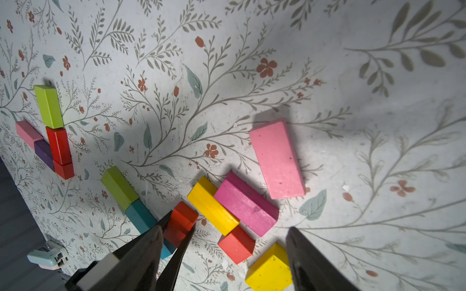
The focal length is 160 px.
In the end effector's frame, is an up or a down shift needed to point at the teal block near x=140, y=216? down
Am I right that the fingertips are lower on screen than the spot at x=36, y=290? no
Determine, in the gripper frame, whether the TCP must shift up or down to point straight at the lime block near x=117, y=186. down
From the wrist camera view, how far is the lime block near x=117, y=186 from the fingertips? 21 centimeters
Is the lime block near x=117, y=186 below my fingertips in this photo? no
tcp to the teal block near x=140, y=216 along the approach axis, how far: 10 centimeters
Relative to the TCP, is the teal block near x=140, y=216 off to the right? no
